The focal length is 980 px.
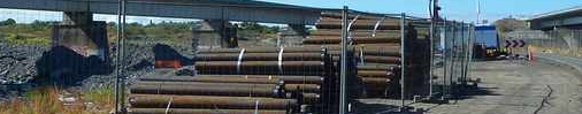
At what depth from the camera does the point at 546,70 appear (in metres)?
43.1

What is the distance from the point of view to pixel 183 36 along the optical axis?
2025 centimetres

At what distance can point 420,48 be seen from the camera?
2468 cm

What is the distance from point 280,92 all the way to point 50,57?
28.3 feet

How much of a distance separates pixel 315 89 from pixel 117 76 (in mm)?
4788

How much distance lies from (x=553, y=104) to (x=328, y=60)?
6285mm

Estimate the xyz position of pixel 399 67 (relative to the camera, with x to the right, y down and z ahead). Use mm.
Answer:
(2515, 240, 22877)

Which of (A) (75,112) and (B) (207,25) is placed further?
(B) (207,25)

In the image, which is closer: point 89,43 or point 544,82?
point 89,43

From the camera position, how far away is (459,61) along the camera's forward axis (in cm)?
2849

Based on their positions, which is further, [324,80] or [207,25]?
[207,25]

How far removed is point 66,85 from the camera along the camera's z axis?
61.9 feet

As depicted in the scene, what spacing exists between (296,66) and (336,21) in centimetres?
801

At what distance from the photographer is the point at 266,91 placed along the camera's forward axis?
14887 mm

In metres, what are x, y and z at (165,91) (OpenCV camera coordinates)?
(-1.93, 0.53, 15.02)

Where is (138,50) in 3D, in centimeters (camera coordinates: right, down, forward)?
(-413, -19, 2650)

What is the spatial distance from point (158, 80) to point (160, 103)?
104cm

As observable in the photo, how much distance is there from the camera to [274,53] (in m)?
17.7

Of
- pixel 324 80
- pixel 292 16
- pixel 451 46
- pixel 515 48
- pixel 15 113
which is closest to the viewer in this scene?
pixel 15 113

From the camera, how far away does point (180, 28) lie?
19858 mm

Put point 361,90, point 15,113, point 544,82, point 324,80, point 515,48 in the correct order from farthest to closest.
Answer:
point 515,48 → point 544,82 → point 361,90 → point 324,80 → point 15,113

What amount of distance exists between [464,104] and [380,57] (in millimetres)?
2947

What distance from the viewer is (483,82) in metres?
33.3
